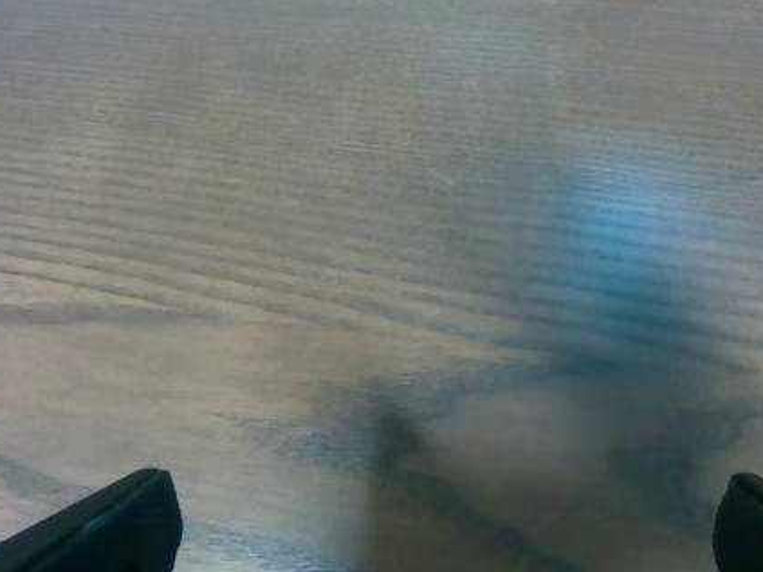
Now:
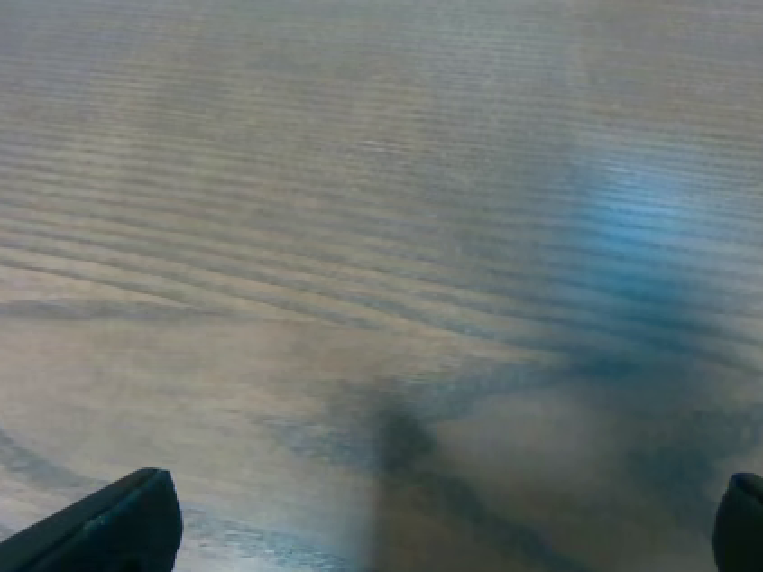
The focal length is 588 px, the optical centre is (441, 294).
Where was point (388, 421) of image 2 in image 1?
[373, 422]
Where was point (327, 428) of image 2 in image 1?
[311, 430]
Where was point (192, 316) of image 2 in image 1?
[173, 319]
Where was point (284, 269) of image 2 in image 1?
[266, 271]
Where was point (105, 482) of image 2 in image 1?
[89, 486]
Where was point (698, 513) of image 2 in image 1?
[682, 509]
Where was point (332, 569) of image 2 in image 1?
[317, 571]
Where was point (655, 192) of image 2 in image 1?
[637, 190]
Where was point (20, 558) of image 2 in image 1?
on the gripper
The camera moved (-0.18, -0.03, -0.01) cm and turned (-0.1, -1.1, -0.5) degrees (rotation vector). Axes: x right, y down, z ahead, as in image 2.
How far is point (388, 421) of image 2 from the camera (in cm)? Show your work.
In image 1: (373, 422)
Lens distortion: small
With the camera's turn undone = (373, 422) rotated by (0.1, 1.1, 0.5) degrees = (383, 420)
Parallax in x = 383 − 388 = -5 px, too small to triangulate
Depth ≈ 19.2 cm
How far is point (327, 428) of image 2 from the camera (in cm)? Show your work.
In image 1: (311, 430)
Lens distortion: small
With the camera's turn undone = (311, 430) rotated by (0.1, 1.1, 0.5) degrees = (322, 427)
Parallax in x = 322 − 327 = -5 px, too small to triangulate
Depth ≈ 19.3 cm
